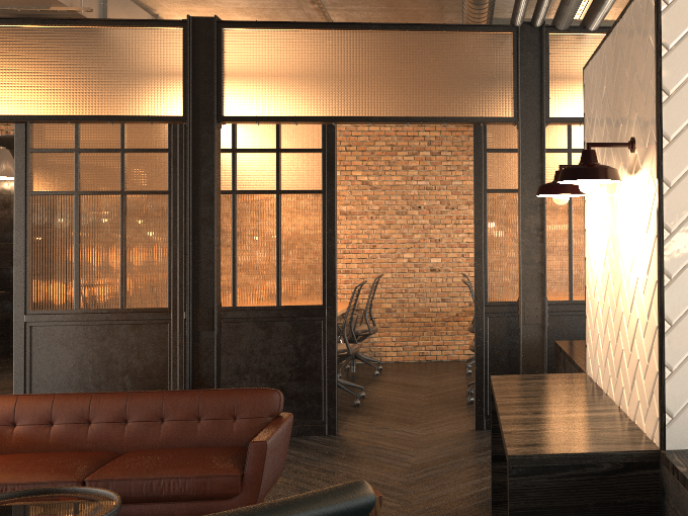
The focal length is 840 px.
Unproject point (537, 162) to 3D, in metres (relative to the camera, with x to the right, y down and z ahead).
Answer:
(1.19, -0.59, 5.09)

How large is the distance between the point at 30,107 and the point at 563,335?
3.75 meters

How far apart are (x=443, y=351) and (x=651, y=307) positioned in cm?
780

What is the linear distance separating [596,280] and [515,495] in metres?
1.22

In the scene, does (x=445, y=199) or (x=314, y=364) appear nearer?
(x=314, y=364)

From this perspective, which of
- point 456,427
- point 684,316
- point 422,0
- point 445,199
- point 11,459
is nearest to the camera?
point 684,316

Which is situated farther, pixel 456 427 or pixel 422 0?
pixel 456 427

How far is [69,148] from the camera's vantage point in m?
6.58

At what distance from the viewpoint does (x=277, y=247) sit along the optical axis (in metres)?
6.37

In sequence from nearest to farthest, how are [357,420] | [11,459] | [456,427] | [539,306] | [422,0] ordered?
[11,459], [539,306], [422,0], [456,427], [357,420]

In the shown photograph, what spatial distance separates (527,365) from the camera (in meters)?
5.12

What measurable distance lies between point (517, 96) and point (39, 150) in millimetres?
3477

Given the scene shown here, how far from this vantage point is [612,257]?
2.78 meters

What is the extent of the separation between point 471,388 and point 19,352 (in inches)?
146

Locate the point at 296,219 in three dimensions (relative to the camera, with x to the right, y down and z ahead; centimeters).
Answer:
(-31, -29, 637)

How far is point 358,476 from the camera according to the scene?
17.0ft

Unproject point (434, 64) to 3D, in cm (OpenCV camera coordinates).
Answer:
(55, -119, 517)

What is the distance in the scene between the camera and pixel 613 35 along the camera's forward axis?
2.70 metres

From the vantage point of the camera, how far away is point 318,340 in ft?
20.9

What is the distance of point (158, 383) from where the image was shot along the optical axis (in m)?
6.52

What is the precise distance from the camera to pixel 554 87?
5071mm

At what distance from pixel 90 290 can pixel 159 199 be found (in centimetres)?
79
